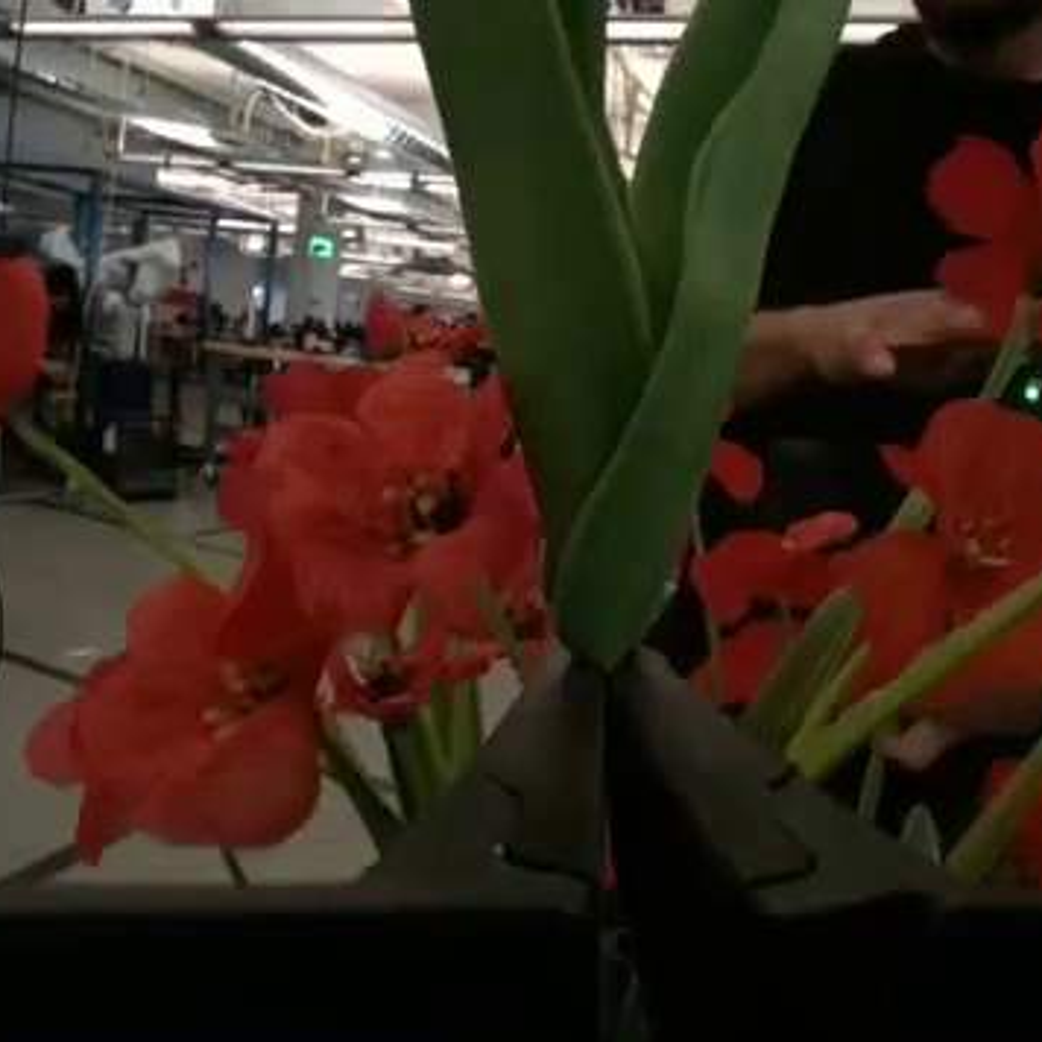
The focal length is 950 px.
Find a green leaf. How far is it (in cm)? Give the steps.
Pixel: (534, 162)
Edge pixels: (482, 291), (633, 254)
Size in pixels = √((633 − 482)² + (291 − 254)²) = 155 px
True size ≈ 1.7 cm
Depth = focal length × true size ÷ size in pixels = 950 × 1.7 ÷ 155 = 10.4 cm
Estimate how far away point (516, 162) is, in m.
0.101
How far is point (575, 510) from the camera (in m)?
0.109
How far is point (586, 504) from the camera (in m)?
0.108
